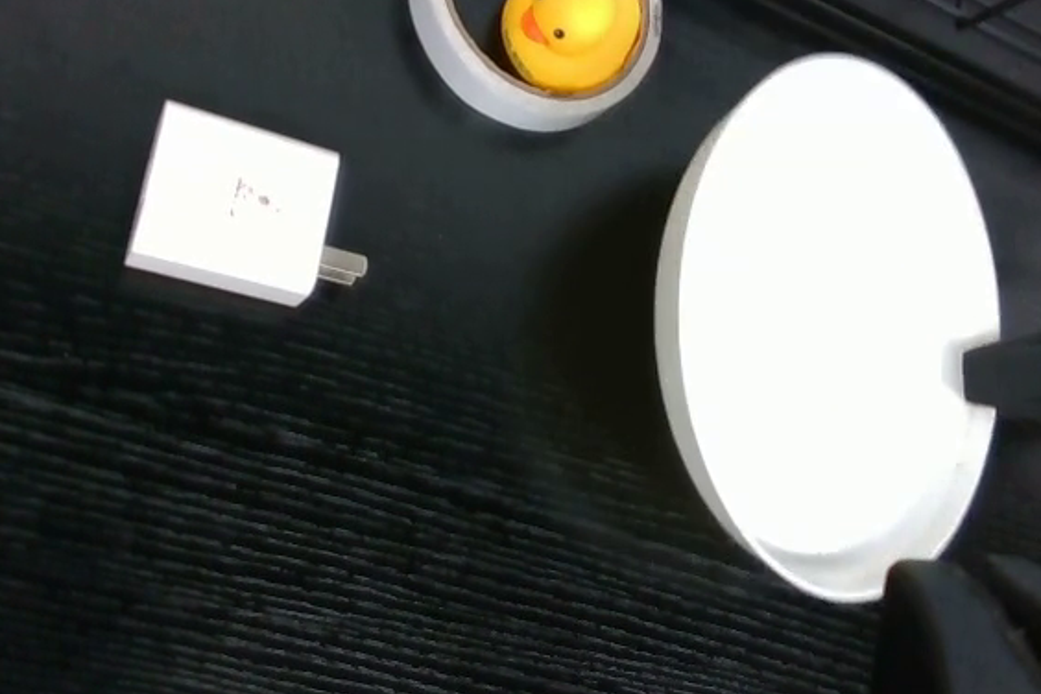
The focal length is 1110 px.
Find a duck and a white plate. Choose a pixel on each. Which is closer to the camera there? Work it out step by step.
Duck: at (573, 13), depth ≈ 39.6 cm
White plate: at (827, 288), depth ≈ 43.8 cm
Compare the depths: 39.6 < 43.8
Closer to the camera: duck
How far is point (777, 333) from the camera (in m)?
0.42
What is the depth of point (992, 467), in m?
0.48
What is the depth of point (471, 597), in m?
0.37
